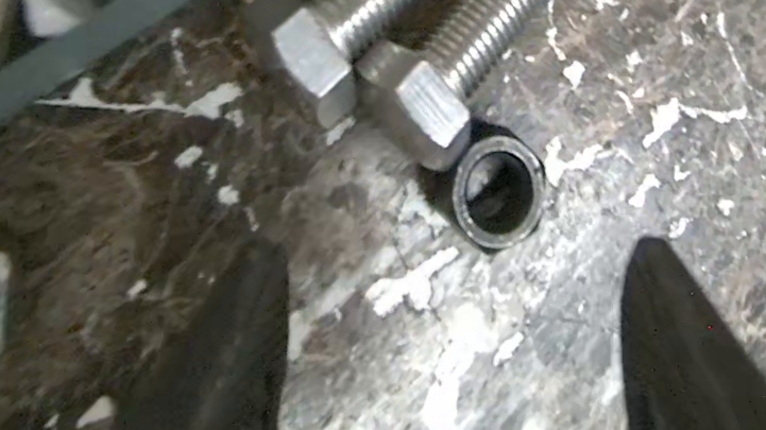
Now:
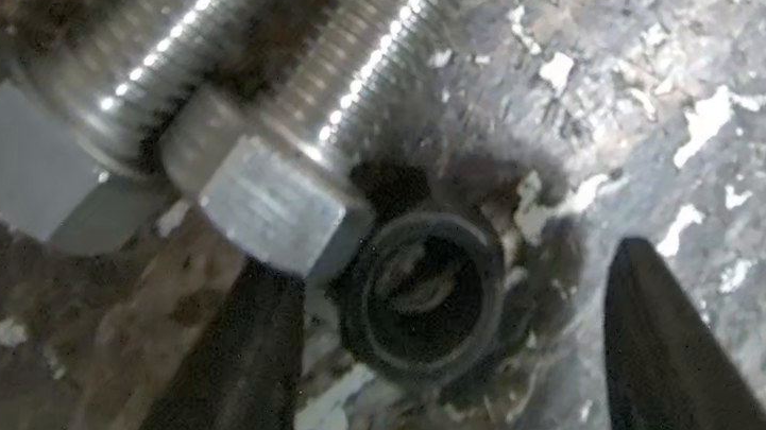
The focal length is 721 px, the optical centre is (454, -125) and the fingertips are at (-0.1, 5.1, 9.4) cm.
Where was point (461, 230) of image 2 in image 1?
[524, 154]
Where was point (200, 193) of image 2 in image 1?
[395, 90]
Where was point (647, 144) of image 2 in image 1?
[627, 129]
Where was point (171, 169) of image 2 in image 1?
[369, 78]
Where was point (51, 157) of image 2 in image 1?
[322, 53]
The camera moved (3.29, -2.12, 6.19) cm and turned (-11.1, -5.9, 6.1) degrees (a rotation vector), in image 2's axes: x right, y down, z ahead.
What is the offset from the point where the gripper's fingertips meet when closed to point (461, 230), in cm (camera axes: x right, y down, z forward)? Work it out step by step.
Same point in image 1: (524, 154)
Lens distortion: small
Corrected for the turn = (524, 154) rotated by (11.1, 5.9, -6.1) degrees = (616, -6)
Parallax in y = -6 - 230 = -236 px
Pixels from centre = -6 - (-125) = 119 px
Depth = (focal length · move down - pixels from centre · move ahead) / parallax = (721 · (-2.12) - 119 · 6.19) / (-236) = (-1528.52 - 736.61) / (-236) = -2265.13 / (-236) = 9.6 cm
Right of the camera ≈ 0.1 cm
Down from the camera ≈ 4.4 cm
From the fingertips = (right, down, depth) - fingertips = (0.1, 4.4, 9.6) - (-0.1, 5.1, 9.4) = (0.2, -0.7, 0.2) cm
Between the fingers? yes
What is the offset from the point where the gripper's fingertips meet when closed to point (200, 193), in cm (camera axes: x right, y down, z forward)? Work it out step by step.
Same point in image 1: (395, 90)
Lens distortion: small
Corrected for the turn = (395, 90) rotated by (11.1, 5.9, -6.1) degrees = (485, -55)
Parallax in x = 485 - 200 = 285 px
Pixels from centre = 485 - 454 = 31 px
Depth = (focal length · move right - pixels from centre · move ahead) / parallax = (721 · 3.29 - 31 · 6.19) / 285 = (2372.09 - 191.89) / 285 = 2180.2 / 285 = 7.6 cm
Right of the camera ≈ -2.7 cm
Down from the camera ≈ 3.2 cm
From the fingertips = (right, down, depth) - fingertips = (-2.7, 3.2, 7.6) - (-0.1, 5.1, 9.4) = (-2.6, -1.9, -1.8) cm
Between the fingers? no
